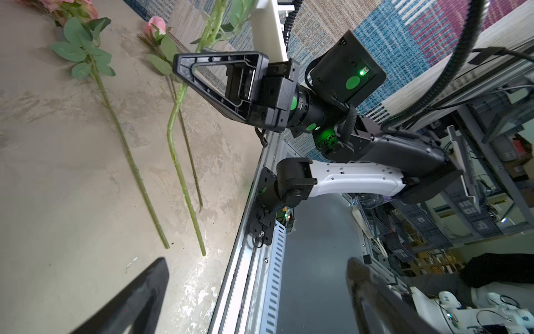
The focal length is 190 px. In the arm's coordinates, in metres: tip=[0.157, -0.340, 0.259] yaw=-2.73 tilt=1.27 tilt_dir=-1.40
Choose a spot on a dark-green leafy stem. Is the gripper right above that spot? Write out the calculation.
Dark-green leafy stem: at (127, 150)
Going straight down, the gripper lands at: (142, 310)
Gap right in the picture ≈ -0.102 m
Gap up in the picture ≈ 0.201 m
Picture right, in the arm's axes = (cos(yaw), sin(yaw)) = (cos(-2.73), sin(-2.73)) = (-0.916, -0.400)
Picture up, in the arm's axes = (-sin(yaw), cos(yaw)) = (0.400, -0.916)
Move = gap right × picture right + gap up × picture up = -0.102 × (-0.916, -0.400) + 0.201 × (0.400, -0.916) = (0.174, -0.143) m
Goal = tip + move = (0.157, -0.340) + (0.174, -0.143) = (0.331, -0.483) m
Distance to move = √(0.174² + (-0.143)²) = 0.225 m
Lined up (within 0.02 m)? 0.225 ≥ 0.02, so no
